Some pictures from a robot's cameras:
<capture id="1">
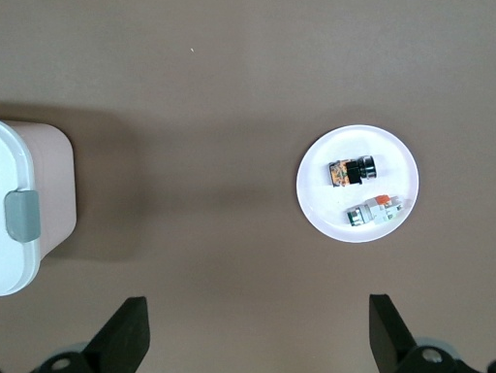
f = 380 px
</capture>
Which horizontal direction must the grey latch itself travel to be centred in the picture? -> Right
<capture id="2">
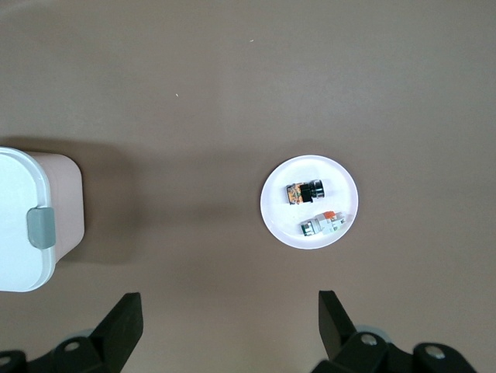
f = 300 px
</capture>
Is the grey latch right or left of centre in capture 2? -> Left
